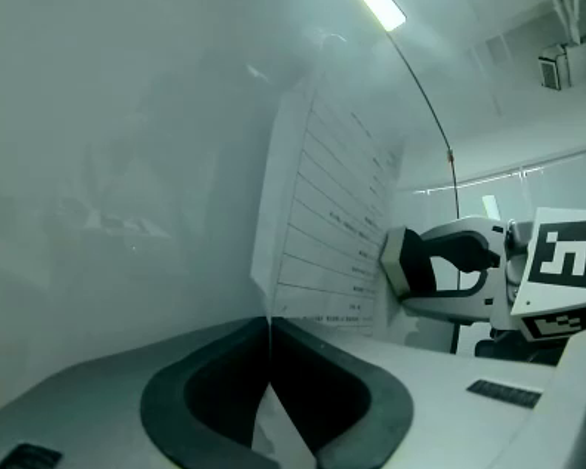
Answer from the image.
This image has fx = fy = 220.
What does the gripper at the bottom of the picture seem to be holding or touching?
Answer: Its closed fingertips appear to be at the edge of a sheet of paper with printed lines.
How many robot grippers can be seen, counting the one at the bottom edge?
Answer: Two grippers
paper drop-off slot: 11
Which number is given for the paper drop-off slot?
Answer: The paper drop-off slot is number 11.
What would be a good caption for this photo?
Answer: A robot gripper works at a sheet of lined, printed paper while another gripper with a black-and-white marker is seen nearby.
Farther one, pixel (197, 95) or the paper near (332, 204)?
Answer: paper near (332, 204)
